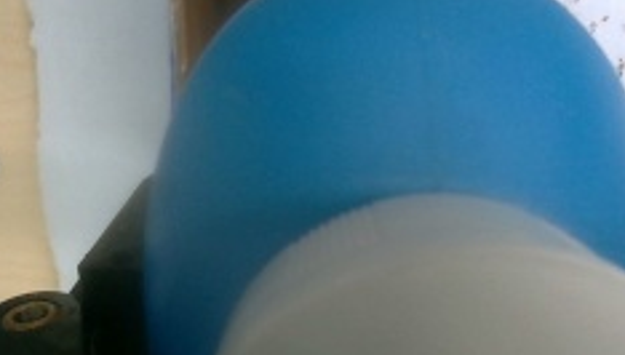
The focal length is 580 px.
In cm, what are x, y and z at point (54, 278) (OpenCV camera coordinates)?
(-20.3, 8.0, 45.0)

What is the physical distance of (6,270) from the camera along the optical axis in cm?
45.2

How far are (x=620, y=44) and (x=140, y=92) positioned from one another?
1.136ft

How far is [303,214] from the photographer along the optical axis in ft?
0.257

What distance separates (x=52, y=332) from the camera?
8.1cm

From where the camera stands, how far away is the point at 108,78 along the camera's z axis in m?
0.415

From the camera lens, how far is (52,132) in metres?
0.423

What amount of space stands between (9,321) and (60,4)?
14.73 inches

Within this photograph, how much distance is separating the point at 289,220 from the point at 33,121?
0.405 m

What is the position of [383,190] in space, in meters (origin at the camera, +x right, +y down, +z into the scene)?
(0.009, 0.002, 0.078)

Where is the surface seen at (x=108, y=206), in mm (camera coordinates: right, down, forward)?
(-154, 22, 434)

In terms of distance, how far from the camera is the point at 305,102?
8.3 centimetres

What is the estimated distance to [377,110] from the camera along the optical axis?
81mm

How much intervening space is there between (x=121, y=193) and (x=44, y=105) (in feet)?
0.277

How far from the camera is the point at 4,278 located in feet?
1.490

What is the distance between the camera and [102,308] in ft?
0.302
